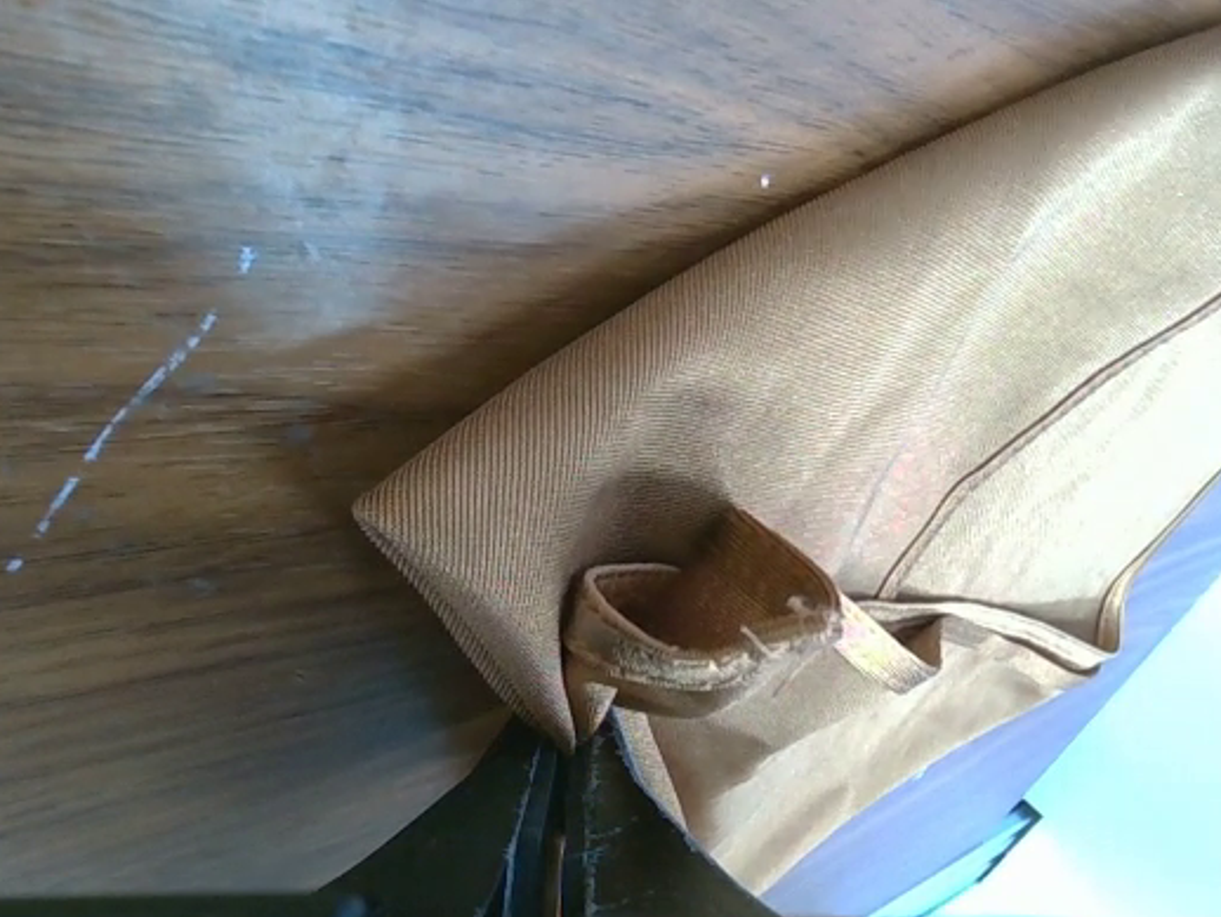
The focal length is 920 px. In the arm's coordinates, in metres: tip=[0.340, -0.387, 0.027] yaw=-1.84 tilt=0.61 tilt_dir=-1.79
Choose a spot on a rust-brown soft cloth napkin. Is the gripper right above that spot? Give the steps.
Rust-brown soft cloth napkin: pixel (833, 508)
Where the gripper would land: (536, 673)
Error right in the image ≈ 0.059 m
Error up in the image ≈ 0.011 m
Image right, in the arm's axes = (cos(yaw), sin(yaw)) = (cos(-1.84), sin(-1.84)) = (-0.266, -0.964)
Image up, in the arm's axes = (-sin(yaw), cos(yaw)) = (0.964, -0.266)
Move = error right × image right + error up × image up = 0.059 × (-0.266, -0.964) + 0.011 × (0.964, -0.266) = (-0.005, -0.060) m
Goal = tip + move = (0.340, -0.387) + (-0.005, -0.060) = (0.335, -0.447) m
Length of the move = √((-0.005)² + (-0.060)²) = 0.060 m
Lined up (within 0.02 m)? 0.060 ≥ 0.02, so no
